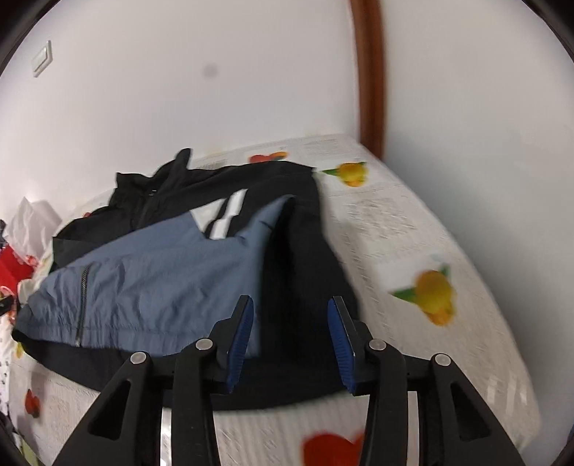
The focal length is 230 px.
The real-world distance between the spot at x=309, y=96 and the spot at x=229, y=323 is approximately 0.538 m.
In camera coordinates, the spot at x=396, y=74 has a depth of 0.348 m.
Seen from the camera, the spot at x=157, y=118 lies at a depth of 0.430 m.
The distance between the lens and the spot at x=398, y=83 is 0.356 m.
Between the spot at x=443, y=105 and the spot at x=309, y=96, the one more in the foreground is the spot at x=443, y=105.
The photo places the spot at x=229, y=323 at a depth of 0.085 m.
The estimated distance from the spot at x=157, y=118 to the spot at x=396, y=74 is 0.551 m.
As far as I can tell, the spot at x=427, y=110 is 0.309 m from the camera.
